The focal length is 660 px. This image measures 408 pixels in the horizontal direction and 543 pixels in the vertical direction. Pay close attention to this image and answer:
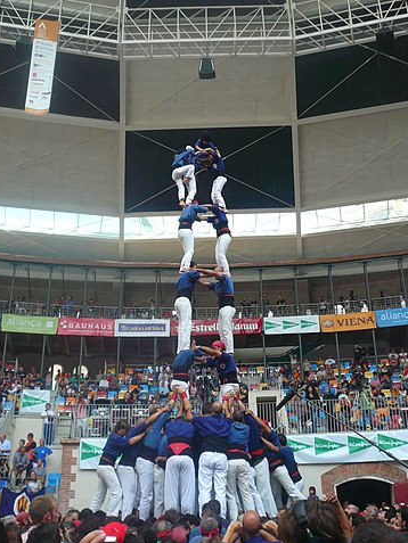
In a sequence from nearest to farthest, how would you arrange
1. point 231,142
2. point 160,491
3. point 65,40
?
point 160,491 → point 65,40 → point 231,142

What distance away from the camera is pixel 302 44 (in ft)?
95.6

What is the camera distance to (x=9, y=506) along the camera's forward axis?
15.6 meters

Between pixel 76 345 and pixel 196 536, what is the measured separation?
96.3 feet

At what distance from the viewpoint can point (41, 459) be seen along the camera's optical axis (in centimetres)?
1956

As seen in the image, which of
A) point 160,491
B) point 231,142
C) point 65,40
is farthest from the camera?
point 231,142

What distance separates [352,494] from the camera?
22.6 m

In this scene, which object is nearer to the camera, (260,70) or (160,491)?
(160,491)

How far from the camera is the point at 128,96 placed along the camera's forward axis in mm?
32029

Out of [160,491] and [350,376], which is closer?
[160,491]

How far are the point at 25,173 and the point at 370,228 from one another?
17.6 m

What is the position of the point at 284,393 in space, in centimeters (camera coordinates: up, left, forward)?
(-436, -287, 2367)

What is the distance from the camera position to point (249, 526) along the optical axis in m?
4.77

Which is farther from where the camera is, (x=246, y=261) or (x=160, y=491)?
(x=246, y=261)

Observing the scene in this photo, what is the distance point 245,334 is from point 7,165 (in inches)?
565

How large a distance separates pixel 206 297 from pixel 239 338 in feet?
12.2

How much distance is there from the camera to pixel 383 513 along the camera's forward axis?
28.6 feet

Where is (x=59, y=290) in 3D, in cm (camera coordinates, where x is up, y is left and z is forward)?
(-106, 785, 3620)

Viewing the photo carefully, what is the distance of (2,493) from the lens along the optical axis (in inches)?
614

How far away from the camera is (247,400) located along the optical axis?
2203cm

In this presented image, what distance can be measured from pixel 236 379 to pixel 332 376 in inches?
630

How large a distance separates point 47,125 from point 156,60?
20.2 feet

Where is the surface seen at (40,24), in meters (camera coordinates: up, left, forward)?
(8.78, 5.81, 23.70)
